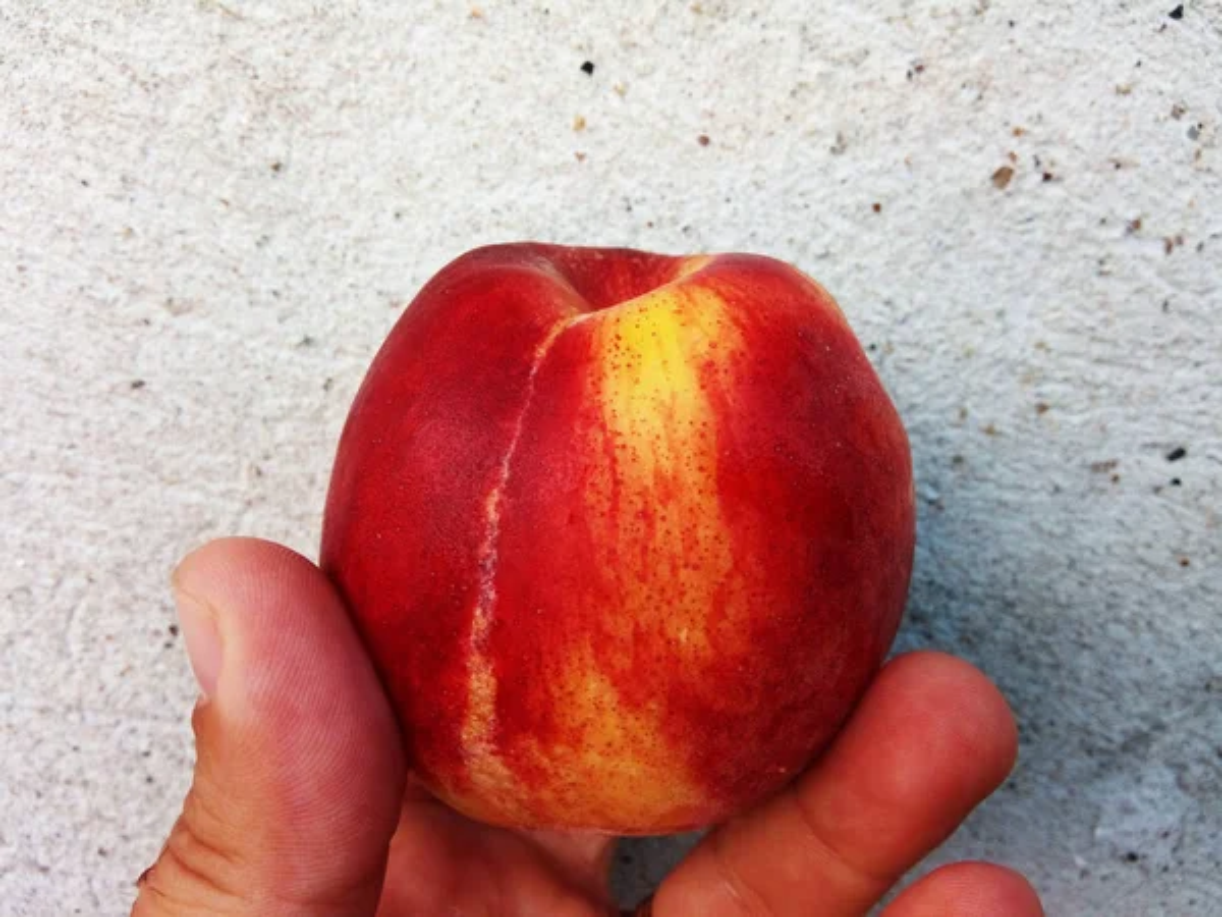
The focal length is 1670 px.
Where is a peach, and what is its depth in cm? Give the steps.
Position in the image: (620, 530)
Edge pixels: (579, 828), (656, 257)
Apparent size = √((656 − 579)² + (828 − 257)²) = 576 px
Real size ≈ 6.4 cm
Depth = focal length × real size / apparent size = 1670 × 6.4 / 576 = 18.6 cm
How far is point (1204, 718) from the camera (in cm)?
25.1
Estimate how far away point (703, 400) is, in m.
0.18
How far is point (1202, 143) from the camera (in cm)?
24.8
